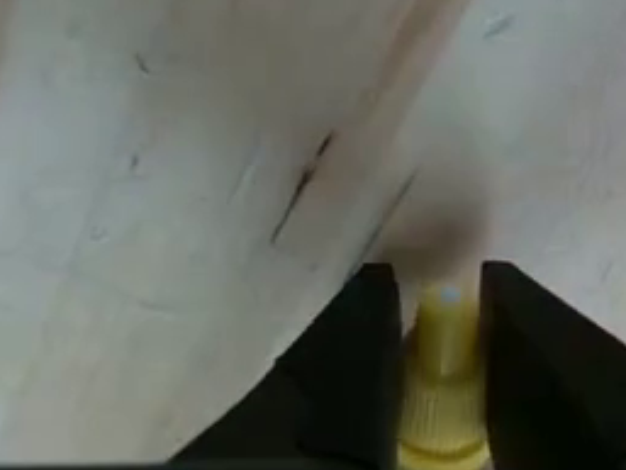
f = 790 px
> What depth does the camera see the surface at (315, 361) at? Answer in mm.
The surface at (315, 361) sits 77mm from the camera.
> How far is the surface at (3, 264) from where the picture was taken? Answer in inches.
The distance between the lens and the surface at (3, 264) is 4.1in.
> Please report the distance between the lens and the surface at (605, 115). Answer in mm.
Along the camera's viewing axis, the surface at (605, 115) is 95mm out.
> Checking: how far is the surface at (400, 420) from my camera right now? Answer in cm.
The z-distance from the camera to the surface at (400, 420) is 9.5cm.
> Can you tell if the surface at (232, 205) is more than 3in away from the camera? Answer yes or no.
Yes.
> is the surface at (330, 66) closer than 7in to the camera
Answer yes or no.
Yes.
